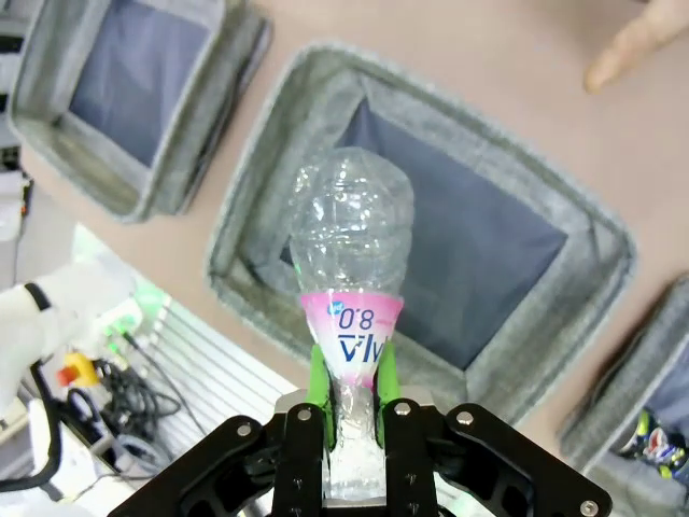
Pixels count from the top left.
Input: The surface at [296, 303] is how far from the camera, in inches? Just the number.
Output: 14.6
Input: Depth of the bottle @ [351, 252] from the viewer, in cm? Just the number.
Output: 12.7
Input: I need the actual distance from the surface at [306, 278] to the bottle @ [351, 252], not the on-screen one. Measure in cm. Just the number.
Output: 1.8
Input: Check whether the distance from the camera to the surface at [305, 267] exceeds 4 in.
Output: yes
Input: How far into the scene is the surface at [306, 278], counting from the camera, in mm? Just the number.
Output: 131
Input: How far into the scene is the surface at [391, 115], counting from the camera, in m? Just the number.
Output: 0.305
